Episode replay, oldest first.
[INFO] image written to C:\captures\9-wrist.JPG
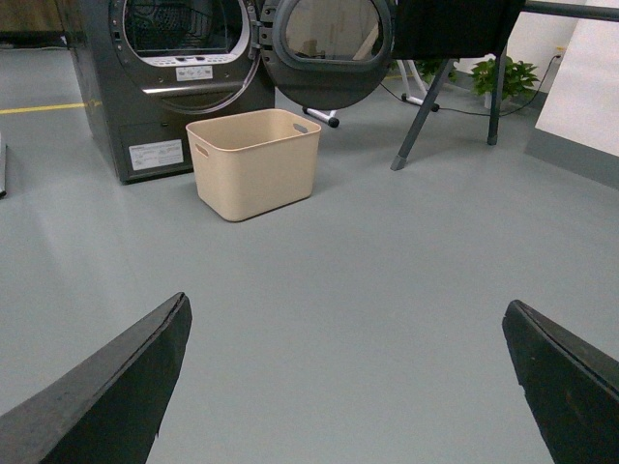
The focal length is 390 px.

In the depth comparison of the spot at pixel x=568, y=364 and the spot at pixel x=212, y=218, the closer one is the spot at pixel x=568, y=364.
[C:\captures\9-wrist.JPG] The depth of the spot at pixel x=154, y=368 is 0.081m.
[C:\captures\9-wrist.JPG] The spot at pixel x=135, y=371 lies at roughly 0.074m from the camera.
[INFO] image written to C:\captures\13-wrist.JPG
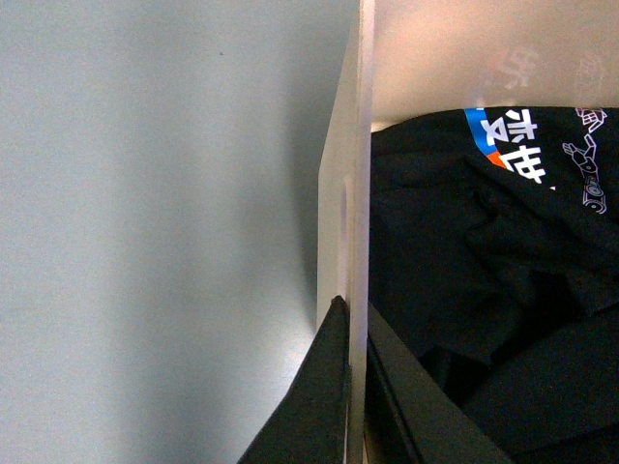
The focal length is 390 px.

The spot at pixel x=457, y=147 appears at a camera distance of 0.284m.
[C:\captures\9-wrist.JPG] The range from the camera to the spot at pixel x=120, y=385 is 0.070m.
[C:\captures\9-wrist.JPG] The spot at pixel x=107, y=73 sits 1.125m from the camera.
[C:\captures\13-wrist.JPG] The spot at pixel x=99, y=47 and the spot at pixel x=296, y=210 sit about 0.260m from each other.
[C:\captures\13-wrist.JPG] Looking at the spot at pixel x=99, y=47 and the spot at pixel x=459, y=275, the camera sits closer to the spot at pixel x=459, y=275.
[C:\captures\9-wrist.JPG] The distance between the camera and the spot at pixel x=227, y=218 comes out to 1.185m.
